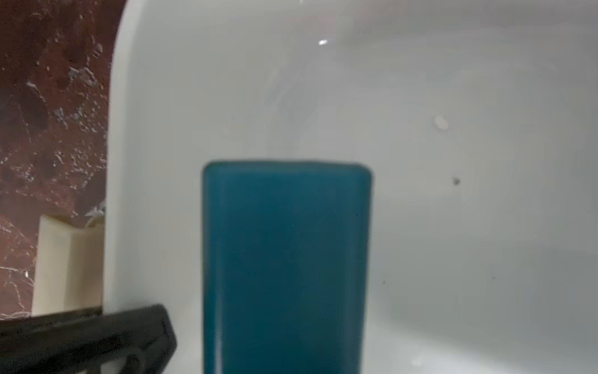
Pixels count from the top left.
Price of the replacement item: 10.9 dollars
What is the depth value of the point at (448, 285)? Give it in metres. A rough figure will do. Tell me briefly.
=> The point at (448, 285) is at a depth of 0.13 metres.
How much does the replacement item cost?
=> The replacement item costs 10.9 dollars.
Distance of the point at (423, 358) from the lens? Give it in metres. A rough figure will do. Tell me briefly.
=> The depth of the point at (423, 358) is 0.13 metres.
How much distance separates the camera from the point at (491, 127)? Give it in metres. A rough figure will do. Use a full sentence.
=> The point at (491, 127) lies at roughly 0.13 metres from the camera.
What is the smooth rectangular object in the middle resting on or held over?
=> It is on or just over a glossy white surface that looks like a basin or tub.
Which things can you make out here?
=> Blue-green object, white basin-like surface, black object, cream object, reddish-brown surface
Is the point at (91, 322) further back in the scene than the box @ (560, 201)? Write 1 for yes and 0 for no.
=> 0
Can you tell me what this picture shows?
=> A slightly blurry close view shows a blue-green rectangular object against a glossy white basin-like surface, with a black object at the lower left and a reddish-brown marbled surface beyond the edge.
